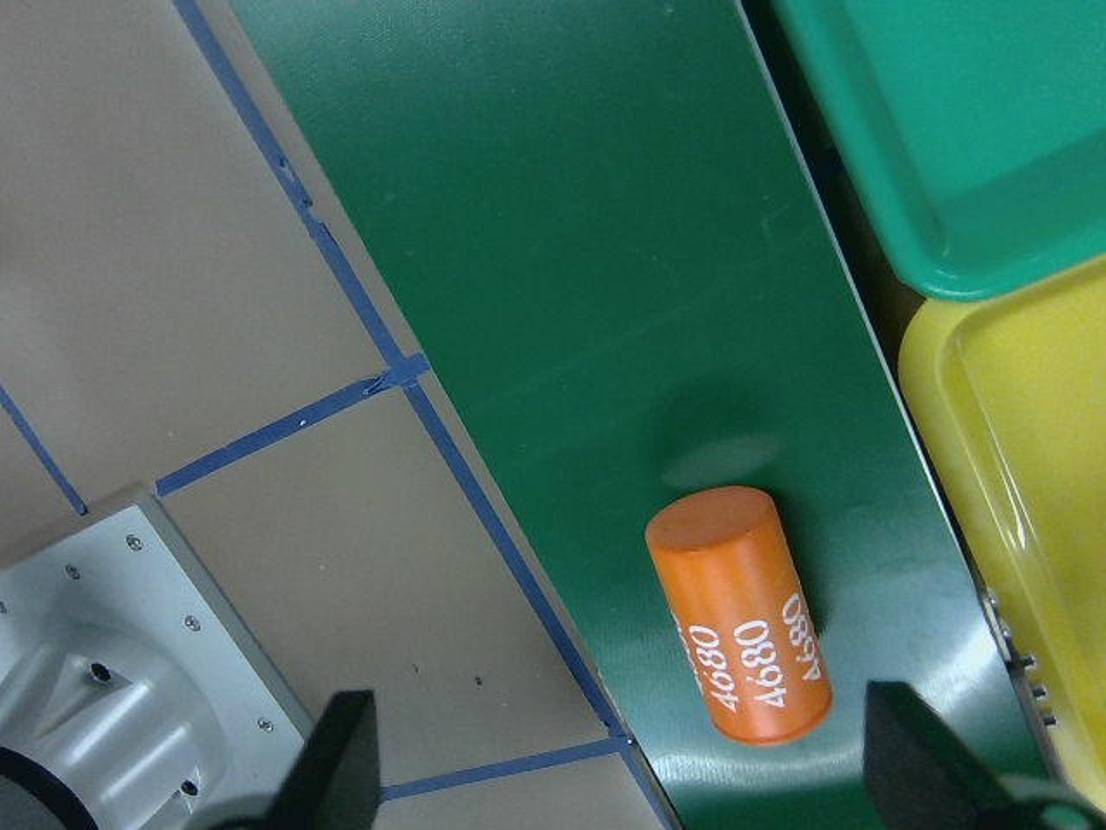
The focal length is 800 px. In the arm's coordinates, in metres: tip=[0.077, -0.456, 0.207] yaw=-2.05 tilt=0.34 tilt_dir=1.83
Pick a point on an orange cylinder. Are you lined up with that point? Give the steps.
Orange cylinder: pixel (716, 543)
Where the gripper would land: (689, 446)
Gap right in the image ≈ 0.013 m
Gap up in the image ≈ -0.020 m
Image right, in the arm's axes = (cos(yaw), sin(yaw)) = (cos(-2.05), sin(-2.05)) = (-0.461, -0.887)
Image up, in the arm's axes = (-sin(yaw), cos(yaw)) = (0.887, -0.461)
Move = gap right × image right + gap up × image up = 0.013 × (-0.461, -0.887) + (-0.020) × (0.887, -0.461) = (-0.024, -0.002) m
Goal = tip + move = (0.077, -0.456) + (-0.024, -0.002) = (0.053, -0.458) m
Length of the move = √((-0.024)² + (-0.002)²) = 0.024 m
Lined up (within 0.02 m)? 0.024 ≥ 0.02, so no
